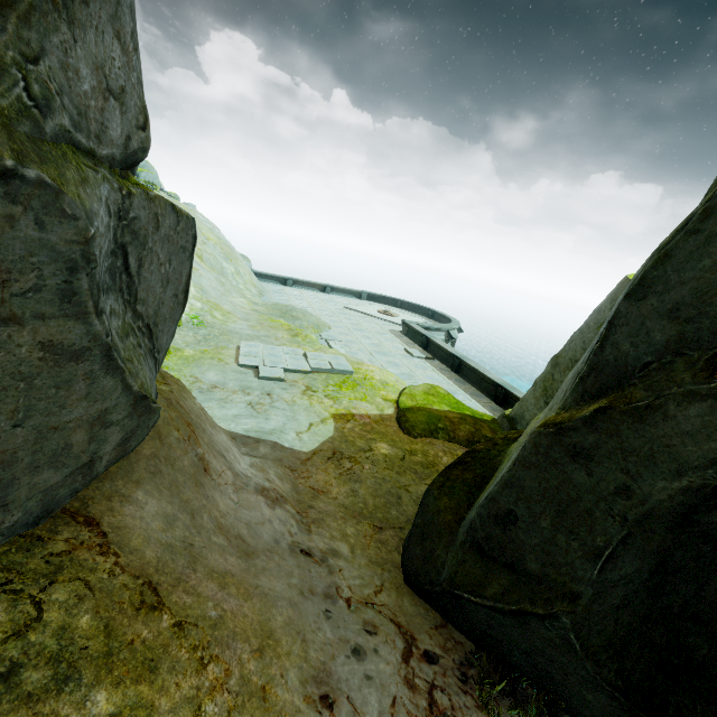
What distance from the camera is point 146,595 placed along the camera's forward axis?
2.65 m

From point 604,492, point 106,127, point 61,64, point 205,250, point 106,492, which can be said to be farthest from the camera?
point 205,250

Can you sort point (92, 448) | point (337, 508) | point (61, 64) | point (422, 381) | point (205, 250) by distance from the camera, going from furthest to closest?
point (205, 250), point (422, 381), point (337, 508), point (92, 448), point (61, 64)

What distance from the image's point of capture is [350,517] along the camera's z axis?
6.27 meters

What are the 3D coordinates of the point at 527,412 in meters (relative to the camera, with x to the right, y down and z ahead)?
(4.96, 1.60, 10.55)

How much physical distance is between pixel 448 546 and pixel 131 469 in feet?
13.1

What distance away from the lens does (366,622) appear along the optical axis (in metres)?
4.23

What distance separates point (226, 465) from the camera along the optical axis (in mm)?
4793

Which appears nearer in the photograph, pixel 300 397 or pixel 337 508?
pixel 337 508

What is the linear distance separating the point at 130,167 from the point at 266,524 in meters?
4.20

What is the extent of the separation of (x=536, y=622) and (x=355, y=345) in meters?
16.3

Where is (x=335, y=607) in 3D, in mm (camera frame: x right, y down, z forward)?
(-270, 2931, 4215)

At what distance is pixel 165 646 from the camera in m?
2.53

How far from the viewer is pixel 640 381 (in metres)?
3.52

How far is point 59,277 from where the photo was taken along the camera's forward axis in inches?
67.6

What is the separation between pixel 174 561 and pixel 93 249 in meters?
2.67

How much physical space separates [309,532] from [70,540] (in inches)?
133

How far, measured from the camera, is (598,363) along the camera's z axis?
395 centimetres

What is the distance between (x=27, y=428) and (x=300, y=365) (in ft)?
34.8

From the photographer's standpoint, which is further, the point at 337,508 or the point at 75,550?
the point at 337,508

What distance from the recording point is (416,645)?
4234 millimetres

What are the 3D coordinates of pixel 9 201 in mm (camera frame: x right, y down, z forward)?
(-1389, -626, 1427)

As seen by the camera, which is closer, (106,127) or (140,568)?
(106,127)
